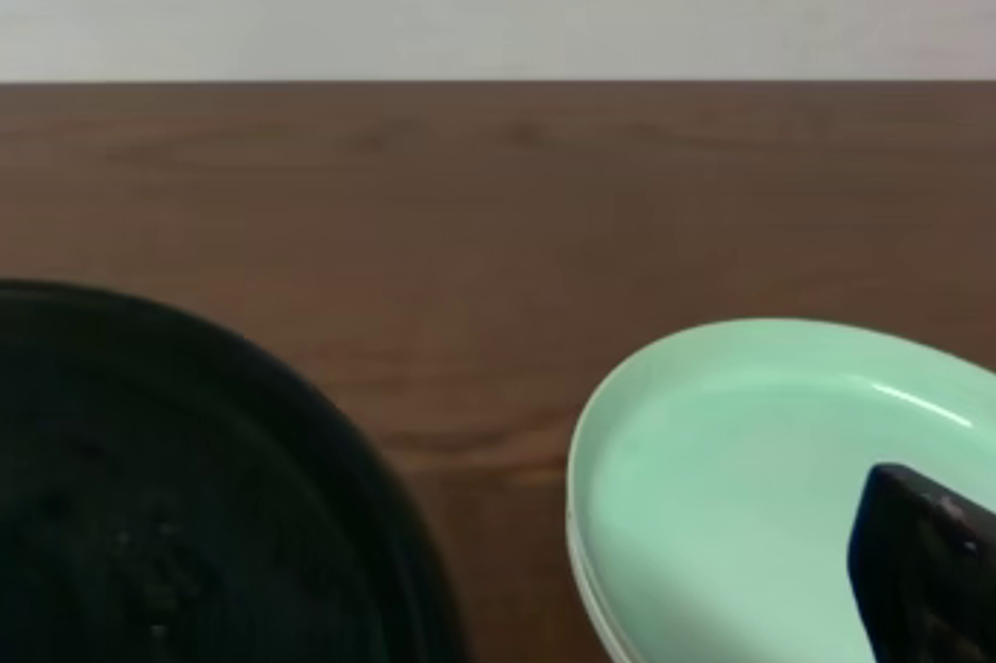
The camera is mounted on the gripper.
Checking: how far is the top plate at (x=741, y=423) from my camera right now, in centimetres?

30.8

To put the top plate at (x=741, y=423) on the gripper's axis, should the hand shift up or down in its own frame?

down

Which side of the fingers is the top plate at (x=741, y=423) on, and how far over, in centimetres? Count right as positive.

12.1

